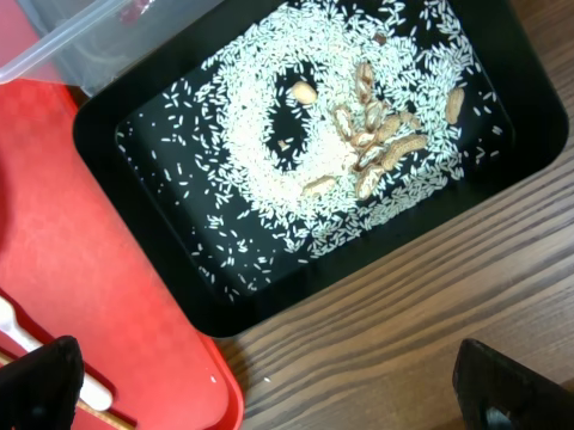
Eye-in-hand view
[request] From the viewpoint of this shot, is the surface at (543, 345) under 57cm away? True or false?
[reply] True.
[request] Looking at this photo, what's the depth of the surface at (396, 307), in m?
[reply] It's roughly 0.301m from the lens.
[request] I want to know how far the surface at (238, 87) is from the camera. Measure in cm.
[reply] Approximately 27.6cm.
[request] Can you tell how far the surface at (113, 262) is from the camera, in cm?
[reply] The camera is 30.6cm from the surface at (113, 262).
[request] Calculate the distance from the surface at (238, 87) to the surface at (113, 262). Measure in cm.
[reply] 17.0cm or so.
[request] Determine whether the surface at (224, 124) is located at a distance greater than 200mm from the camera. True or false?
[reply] True.
